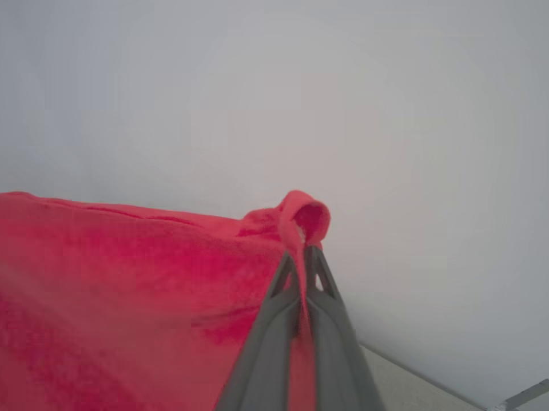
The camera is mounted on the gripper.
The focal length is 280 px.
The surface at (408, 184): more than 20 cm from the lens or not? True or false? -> true
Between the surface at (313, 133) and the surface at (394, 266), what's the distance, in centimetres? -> roughly 24.9 cm
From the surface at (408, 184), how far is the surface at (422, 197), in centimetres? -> roughly 2.8 cm
